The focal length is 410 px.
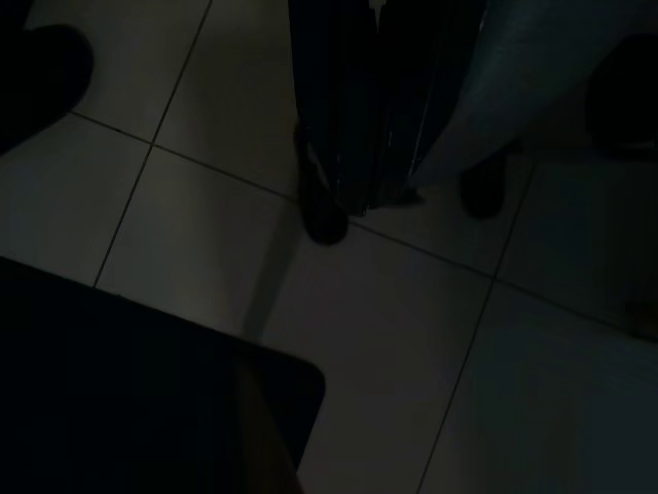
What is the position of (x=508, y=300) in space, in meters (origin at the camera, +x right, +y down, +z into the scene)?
(0.294, 0.073, 0.678)

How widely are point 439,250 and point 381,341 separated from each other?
0.173m

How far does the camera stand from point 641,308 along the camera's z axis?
2.273ft

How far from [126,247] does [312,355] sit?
13.02 inches

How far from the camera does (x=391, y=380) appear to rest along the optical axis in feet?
2.177

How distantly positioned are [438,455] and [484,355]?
18.3 centimetres

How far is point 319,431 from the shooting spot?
2.145 feet

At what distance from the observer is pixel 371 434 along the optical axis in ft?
2.178

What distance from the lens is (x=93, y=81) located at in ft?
2.013

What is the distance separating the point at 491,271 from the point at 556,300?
12.7 cm

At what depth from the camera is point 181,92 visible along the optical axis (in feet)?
2.038

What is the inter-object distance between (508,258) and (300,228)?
1.135ft

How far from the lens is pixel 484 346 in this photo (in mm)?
677

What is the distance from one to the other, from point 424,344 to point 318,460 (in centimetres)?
25.3

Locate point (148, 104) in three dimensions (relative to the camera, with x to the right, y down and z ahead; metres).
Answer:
(-0.279, -0.231, 0.618)

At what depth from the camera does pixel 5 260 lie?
23.85 inches

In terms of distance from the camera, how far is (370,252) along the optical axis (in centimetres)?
65.2

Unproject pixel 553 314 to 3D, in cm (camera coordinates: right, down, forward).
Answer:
(37.6, 9.8, 68.7)
